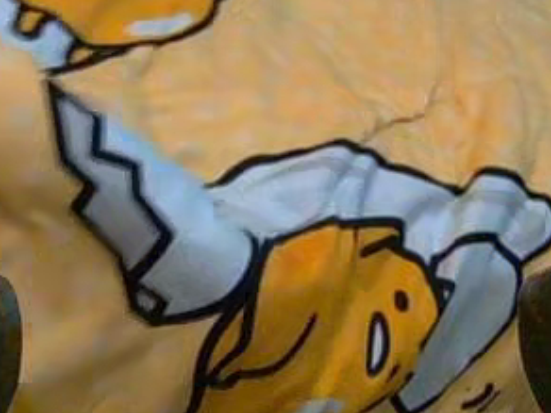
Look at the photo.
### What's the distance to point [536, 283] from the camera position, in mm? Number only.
103

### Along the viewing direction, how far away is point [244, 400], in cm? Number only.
35.3

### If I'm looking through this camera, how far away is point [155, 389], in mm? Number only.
337

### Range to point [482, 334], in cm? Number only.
43.8

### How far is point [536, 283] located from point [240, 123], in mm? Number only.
297

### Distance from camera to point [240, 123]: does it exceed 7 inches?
Yes.

